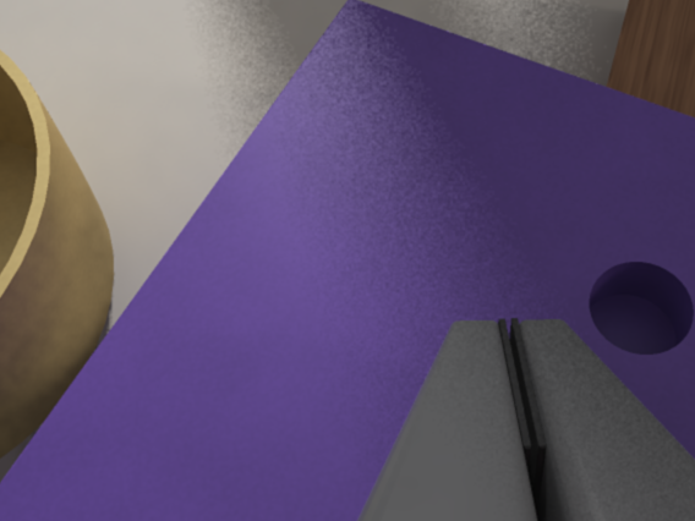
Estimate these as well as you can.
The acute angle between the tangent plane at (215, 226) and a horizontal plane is 0°.
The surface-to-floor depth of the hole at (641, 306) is 11 mm.
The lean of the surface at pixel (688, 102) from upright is 90°.
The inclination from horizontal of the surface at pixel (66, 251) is 87°.
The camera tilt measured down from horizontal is 62°.
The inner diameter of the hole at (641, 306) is 15 mm.
